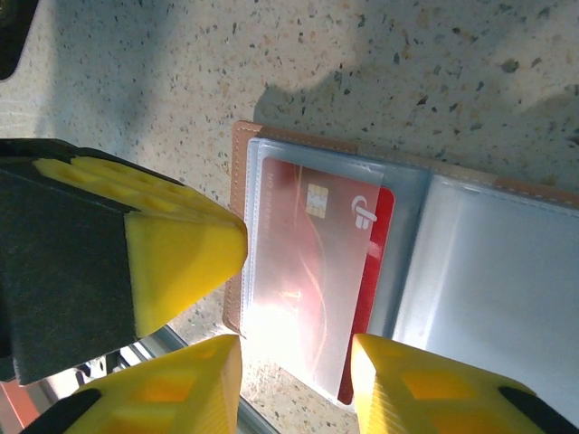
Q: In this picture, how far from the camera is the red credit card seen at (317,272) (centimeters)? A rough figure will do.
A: 13 centimeters
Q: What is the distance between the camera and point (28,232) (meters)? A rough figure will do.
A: 0.08 meters
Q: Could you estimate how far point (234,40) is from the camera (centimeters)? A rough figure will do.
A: 15 centimeters
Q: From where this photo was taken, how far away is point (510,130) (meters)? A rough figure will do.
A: 0.09 meters
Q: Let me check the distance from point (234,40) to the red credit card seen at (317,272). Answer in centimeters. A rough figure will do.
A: 10 centimeters
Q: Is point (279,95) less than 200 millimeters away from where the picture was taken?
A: yes
